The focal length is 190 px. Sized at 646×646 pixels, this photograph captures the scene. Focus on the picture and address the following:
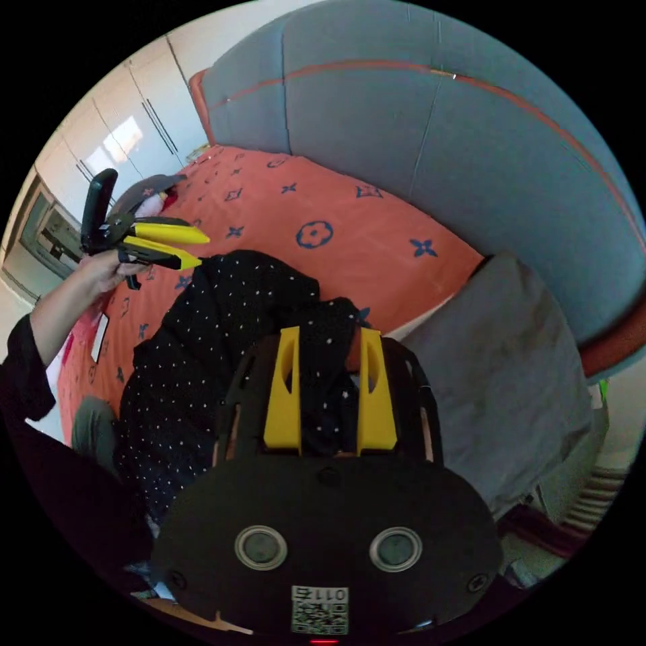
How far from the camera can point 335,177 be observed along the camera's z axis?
0.37 m

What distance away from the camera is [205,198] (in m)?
0.46

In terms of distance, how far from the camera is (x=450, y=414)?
0.471 feet

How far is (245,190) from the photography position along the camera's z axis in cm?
41.8

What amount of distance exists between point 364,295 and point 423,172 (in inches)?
10.49

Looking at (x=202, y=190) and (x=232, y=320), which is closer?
(x=232, y=320)

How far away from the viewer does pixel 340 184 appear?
0.35 meters

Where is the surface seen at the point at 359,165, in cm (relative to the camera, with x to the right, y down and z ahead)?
(8.7, -36.7, 32.8)

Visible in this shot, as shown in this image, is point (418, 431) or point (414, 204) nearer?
point (418, 431)

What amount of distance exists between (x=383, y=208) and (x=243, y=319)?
0.32 meters

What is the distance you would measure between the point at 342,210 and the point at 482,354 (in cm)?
33.2

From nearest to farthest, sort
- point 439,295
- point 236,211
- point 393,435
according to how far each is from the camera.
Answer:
1. point 393,435
2. point 439,295
3. point 236,211

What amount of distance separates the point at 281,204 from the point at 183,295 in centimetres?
28.4

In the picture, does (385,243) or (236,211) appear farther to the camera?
(236,211)

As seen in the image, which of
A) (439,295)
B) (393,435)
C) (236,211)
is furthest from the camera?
(236,211)

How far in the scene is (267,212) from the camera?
36.5cm

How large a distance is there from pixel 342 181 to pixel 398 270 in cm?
27.6

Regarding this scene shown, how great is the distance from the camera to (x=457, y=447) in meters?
0.13

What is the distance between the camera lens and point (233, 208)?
397 millimetres

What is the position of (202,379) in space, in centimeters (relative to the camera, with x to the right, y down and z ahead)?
(-18.2, 7.8, 25.3)

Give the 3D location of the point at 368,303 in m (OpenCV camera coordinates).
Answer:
(0.068, -0.036, 0.260)

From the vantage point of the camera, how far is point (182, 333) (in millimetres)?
290

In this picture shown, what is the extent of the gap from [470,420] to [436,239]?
28.0 centimetres
